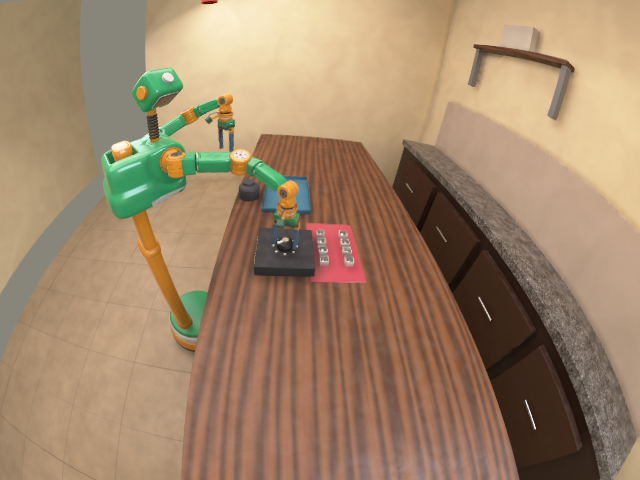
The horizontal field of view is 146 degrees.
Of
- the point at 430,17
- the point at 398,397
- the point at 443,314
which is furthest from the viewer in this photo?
the point at 430,17

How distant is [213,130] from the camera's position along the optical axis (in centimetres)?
263.1

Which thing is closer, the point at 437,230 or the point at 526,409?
the point at 526,409

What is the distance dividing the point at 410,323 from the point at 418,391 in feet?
0.82

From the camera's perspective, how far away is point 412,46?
2.12 m

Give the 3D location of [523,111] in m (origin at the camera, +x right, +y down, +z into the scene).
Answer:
(1.574, -0.994, 1.301)

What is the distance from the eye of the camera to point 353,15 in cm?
189.0

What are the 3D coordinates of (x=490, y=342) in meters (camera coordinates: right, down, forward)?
(1.033, 0.621, 1.185)

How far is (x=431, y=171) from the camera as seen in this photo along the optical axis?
201.3 centimetres

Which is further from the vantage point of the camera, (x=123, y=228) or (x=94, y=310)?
(x=123, y=228)

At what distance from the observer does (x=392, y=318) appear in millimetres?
812

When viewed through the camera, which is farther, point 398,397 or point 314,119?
point 314,119

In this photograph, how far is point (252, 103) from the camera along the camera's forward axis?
2487 millimetres

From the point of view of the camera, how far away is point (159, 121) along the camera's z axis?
2.42 meters

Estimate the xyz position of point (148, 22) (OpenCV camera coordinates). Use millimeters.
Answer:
(-1933, -2451, 1567)

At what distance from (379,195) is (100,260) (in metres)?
2.54

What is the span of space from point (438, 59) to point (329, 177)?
2.31 m

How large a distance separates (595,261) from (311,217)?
65.89 inches

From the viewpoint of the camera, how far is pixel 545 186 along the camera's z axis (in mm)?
1182

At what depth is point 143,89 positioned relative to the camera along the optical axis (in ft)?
1.79

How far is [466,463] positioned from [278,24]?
11.026 ft

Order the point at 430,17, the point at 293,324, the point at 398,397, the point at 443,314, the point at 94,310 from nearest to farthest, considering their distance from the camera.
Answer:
the point at 398,397 < the point at 293,324 < the point at 443,314 < the point at 94,310 < the point at 430,17

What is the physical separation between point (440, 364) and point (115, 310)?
7.011 ft
